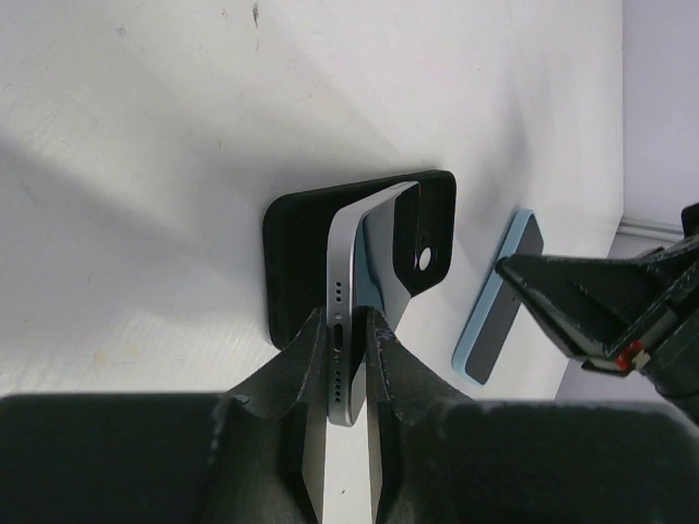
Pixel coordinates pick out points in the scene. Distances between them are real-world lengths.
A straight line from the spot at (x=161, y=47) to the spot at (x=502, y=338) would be 0.377m long.
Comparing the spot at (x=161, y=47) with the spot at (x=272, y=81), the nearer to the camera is the spot at (x=161, y=47).
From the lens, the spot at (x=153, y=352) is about 0.160m away.
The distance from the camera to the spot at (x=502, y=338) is 0.419m.
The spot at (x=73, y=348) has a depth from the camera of 0.140m.
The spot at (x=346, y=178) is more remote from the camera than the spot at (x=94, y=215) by 0.075m.
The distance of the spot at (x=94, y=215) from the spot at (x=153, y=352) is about 0.054m.
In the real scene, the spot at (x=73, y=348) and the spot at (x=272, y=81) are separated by 0.118m, point to point.
